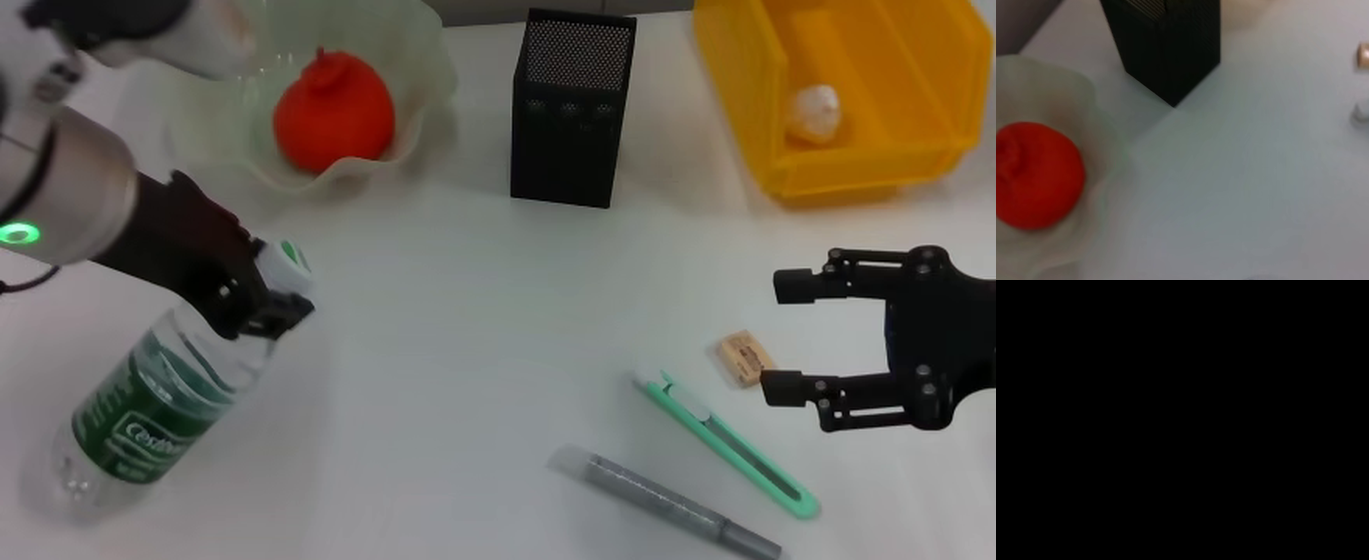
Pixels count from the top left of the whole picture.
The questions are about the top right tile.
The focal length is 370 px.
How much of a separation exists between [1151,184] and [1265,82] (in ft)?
0.49

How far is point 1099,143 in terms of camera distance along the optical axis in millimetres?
302

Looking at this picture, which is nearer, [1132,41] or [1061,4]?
[1132,41]

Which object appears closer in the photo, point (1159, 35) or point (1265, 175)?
point (1159, 35)

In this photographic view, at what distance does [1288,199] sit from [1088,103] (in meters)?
0.18

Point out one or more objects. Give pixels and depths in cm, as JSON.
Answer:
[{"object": "pen holder", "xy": [1168, 43], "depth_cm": 28.7}, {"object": "eraser", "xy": [1367, 54], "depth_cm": 35.3}]

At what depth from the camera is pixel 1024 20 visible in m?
0.46

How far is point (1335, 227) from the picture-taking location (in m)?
0.30

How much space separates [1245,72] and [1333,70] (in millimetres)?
82

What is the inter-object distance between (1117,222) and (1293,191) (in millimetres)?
150

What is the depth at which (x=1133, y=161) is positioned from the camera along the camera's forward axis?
0.34m

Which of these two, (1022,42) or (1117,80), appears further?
(1022,42)

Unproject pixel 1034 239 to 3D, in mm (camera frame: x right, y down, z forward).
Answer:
(-122, 82, 309)

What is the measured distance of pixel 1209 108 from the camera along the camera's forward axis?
14.01 inches

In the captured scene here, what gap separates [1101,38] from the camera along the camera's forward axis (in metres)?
0.41

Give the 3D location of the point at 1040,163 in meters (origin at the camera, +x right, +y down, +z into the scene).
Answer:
(-0.107, 0.017, 0.282)

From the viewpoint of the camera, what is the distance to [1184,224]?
309mm

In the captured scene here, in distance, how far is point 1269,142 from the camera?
33.6cm
